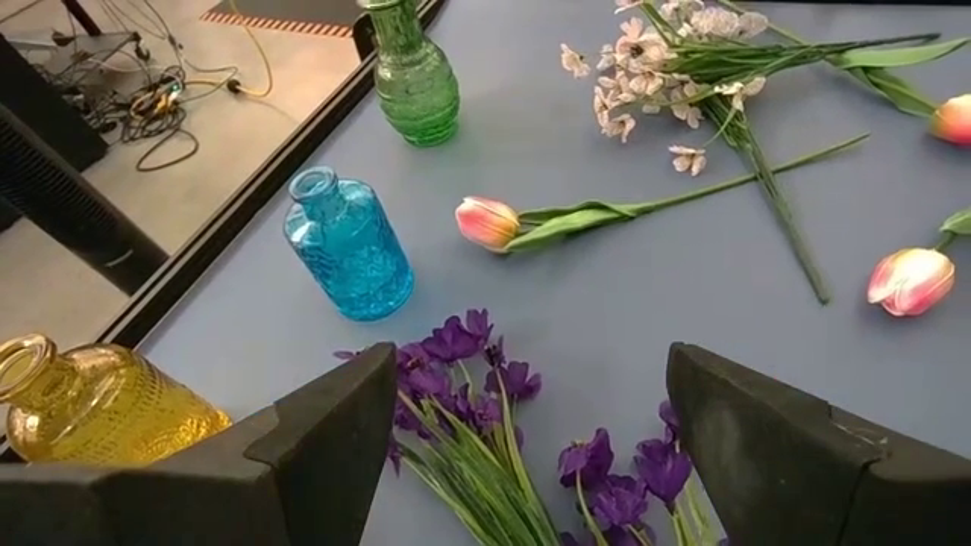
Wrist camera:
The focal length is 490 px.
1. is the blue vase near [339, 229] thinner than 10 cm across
yes
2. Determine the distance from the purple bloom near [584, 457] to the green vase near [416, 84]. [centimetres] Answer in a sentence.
The segment joining the purple bloom near [584, 457] and the green vase near [416, 84] has a length of 33.4 cm.
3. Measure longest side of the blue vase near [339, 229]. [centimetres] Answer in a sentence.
The estimated length of the blue vase near [339, 229] is 11.2 cm.
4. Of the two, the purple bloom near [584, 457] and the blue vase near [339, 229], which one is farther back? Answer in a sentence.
Out of the purple bloom near [584, 457] and the blue vase near [339, 229], the one further from the camera is the blue vase.
